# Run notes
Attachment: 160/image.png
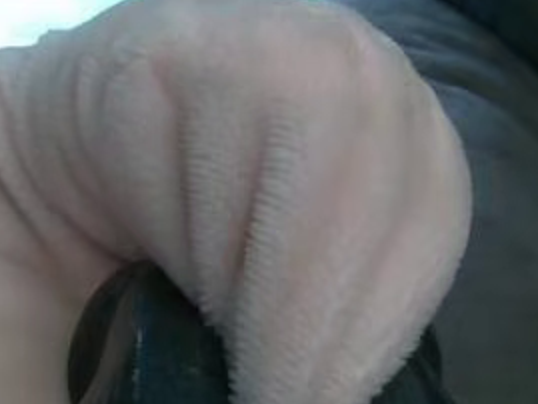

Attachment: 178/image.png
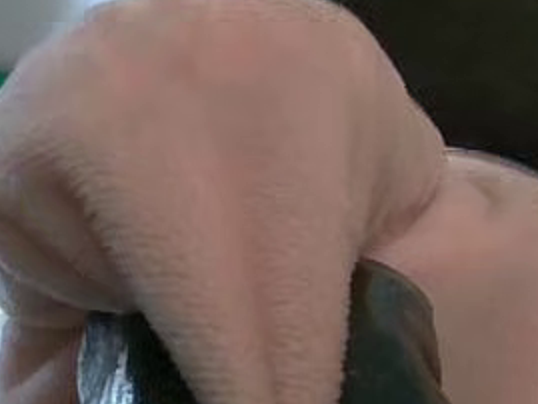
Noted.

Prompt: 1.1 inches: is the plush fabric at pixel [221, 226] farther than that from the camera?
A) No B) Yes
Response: B

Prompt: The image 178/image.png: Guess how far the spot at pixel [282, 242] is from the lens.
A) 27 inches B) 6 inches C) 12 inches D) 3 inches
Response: D

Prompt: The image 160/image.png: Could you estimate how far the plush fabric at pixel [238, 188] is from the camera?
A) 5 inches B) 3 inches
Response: B

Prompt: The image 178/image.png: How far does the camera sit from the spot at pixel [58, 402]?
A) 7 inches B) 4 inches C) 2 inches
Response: B

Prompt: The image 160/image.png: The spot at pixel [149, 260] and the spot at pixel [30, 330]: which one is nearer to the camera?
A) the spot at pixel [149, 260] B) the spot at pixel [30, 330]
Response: A

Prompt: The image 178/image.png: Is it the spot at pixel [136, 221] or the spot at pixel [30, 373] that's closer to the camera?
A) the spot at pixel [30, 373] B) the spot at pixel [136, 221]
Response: B

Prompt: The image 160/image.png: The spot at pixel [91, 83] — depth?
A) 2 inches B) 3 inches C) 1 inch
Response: B

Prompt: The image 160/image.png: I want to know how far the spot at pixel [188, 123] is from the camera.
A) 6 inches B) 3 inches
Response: B

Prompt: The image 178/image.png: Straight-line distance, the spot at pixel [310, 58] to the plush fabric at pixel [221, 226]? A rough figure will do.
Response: 1 inch.

